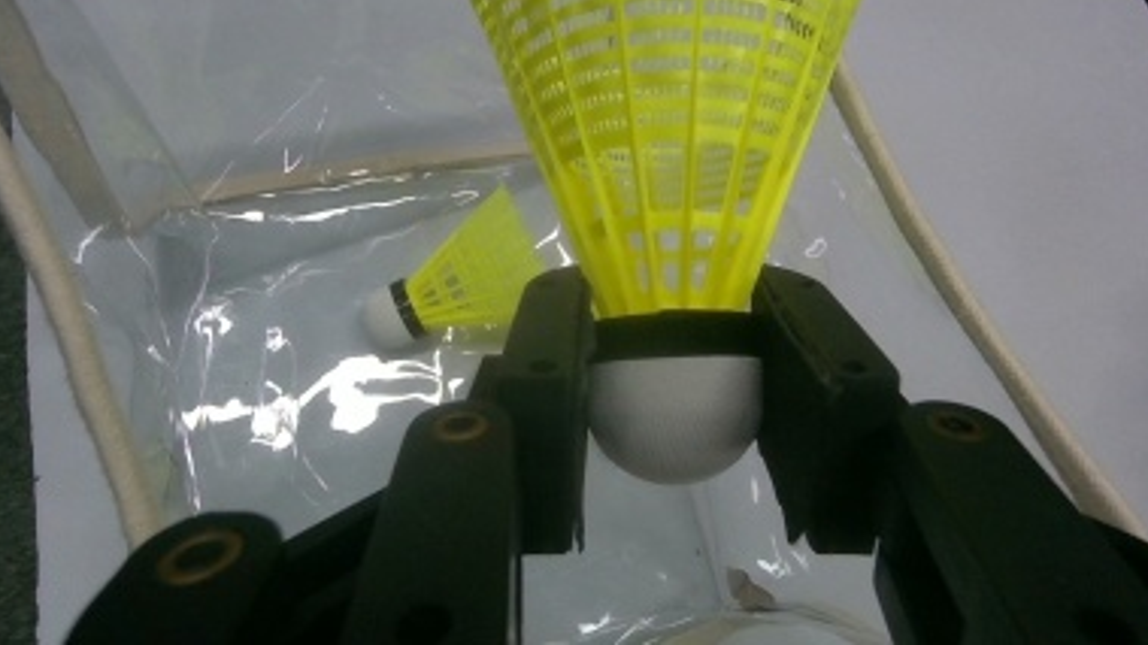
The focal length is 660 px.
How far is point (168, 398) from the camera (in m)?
0.262
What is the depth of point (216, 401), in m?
0.267
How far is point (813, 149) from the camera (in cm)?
40.1
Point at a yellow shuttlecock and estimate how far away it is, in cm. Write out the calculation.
Pixel: (461, 292)
Edge pixels: (395, 347), (529, 233)
Apparent span = √((529 - 395)² + (347 - 233)²) = 176 px
Physical span ≈ 7.5 cm
Distance = focal length · physical span / apparent span = 660 · 7.5 / 176 = 28.1 cm
